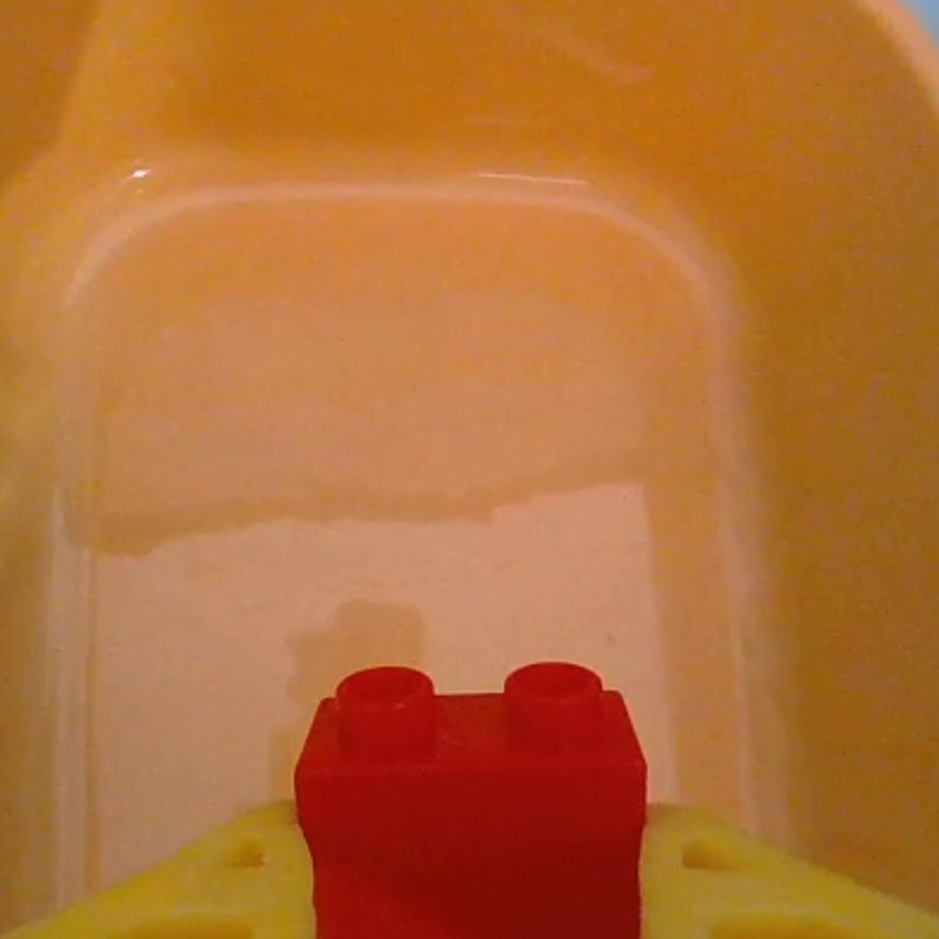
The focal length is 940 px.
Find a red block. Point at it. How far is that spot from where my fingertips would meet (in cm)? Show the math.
Where the fingertips would meet: at (479, 866), depth ≈ 9.3 cm
Red block: at (471, 825), depth ≈ 7.7 cm
Forward = object depth - fingertip depth = 7.7 - 9.3 = -1.6 cm
Right of the fingertips ≈ -0.1 cm
Down from the fingertips ≈ -0.9 cm
Distance = √(forward² + right² + down²) = √((-1.6)² + (-0.1)² + (-0.9)²) = 1.8 cm
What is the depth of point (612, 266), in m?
0.184
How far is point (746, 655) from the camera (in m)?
0.176
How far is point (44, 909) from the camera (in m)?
0.154
